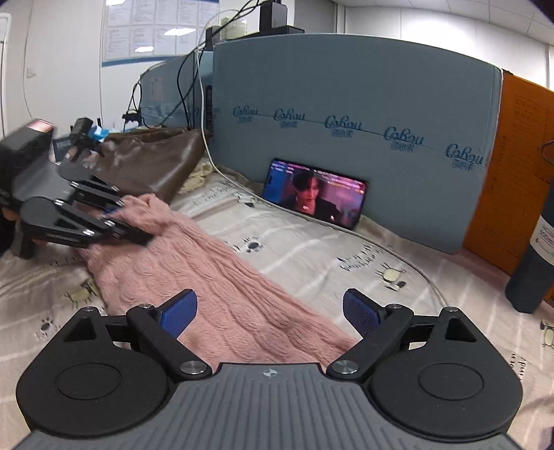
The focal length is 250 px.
Estimate depth: pixel (126, 218).
0.240 meters
What is the distance between the camera and pixel (109, 146)?
0.447 meters
Pixel (229, 20) vs pixel (132, 329), which is nearer the lens?
pixel (132, 329)
Need depth of pixel (477, 316) from the camera.
0.195 meters
Along the viewing direction, how far away is pixel (483, 258)?
0.282 meters
What's the length of the vector from pixel (477, 316) to pixel (132, 329)?
0.300 meters
Estimate depth: pixel (425, 159).
0.281 meters
